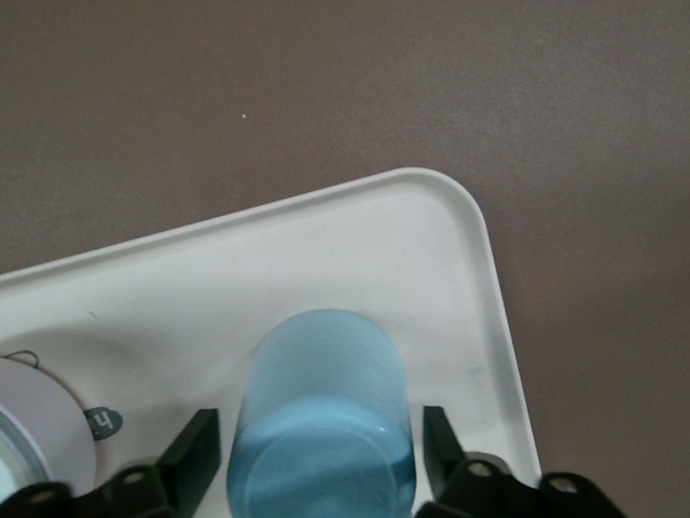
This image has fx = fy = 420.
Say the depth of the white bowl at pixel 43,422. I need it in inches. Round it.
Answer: 6 inches.
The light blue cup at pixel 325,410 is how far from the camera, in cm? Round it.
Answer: 12 centimetres.
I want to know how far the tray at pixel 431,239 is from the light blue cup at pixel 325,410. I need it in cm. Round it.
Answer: 10 centimetres.
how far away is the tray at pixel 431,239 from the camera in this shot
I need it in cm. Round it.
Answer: 19 centimetres.
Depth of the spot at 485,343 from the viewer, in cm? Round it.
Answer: 20 centimetres.
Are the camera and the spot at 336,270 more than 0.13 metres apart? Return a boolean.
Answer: True
